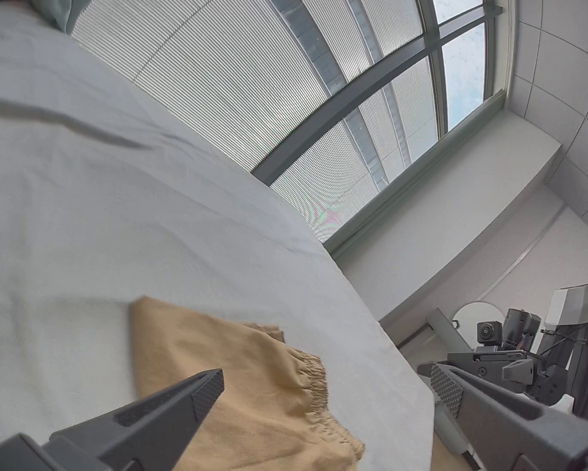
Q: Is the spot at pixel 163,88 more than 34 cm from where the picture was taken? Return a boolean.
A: true
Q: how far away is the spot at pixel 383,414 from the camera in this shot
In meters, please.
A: 0.372
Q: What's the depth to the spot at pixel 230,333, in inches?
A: 9.2
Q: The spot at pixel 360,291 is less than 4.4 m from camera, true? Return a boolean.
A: true
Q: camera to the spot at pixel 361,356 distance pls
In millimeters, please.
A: 535
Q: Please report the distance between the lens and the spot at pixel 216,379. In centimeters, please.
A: 8.4
